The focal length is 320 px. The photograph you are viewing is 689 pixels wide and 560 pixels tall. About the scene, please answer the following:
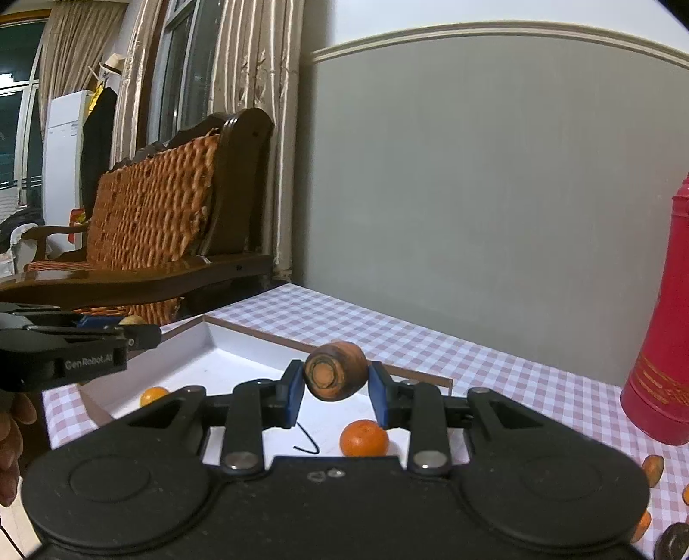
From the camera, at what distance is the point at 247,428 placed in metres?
0.068

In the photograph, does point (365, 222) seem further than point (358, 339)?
Yes

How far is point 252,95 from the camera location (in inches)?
26.13

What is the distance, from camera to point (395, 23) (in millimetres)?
497

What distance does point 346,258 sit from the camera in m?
0.682

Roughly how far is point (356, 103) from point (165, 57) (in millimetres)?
1819

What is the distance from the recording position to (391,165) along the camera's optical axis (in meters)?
0.568

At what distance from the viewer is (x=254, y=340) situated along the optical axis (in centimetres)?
39.1

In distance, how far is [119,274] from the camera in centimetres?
47.2

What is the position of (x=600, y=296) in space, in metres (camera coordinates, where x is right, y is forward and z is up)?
(0.406, 0.371, -0.010)

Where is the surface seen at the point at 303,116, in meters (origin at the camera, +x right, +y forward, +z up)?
(-0.080, 0.676, 0.410)

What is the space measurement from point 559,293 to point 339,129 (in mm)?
533

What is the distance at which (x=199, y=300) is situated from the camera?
0.618m

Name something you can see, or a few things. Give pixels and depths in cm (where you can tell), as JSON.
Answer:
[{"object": "tray", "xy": [241, 344], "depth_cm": 40.0}, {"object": "tall red thermos flask", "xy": [663, 344]}, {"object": "small orange citrus fruit", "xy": [364, 439], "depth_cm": 24.1}]

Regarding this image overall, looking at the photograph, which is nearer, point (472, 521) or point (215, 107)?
point (472, 521)

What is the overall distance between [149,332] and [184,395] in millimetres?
150

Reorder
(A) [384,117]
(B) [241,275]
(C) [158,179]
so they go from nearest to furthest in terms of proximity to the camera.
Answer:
(A) [384,117]
(B) [241,275]
(C) [158,179]

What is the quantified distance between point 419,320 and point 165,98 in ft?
6.608
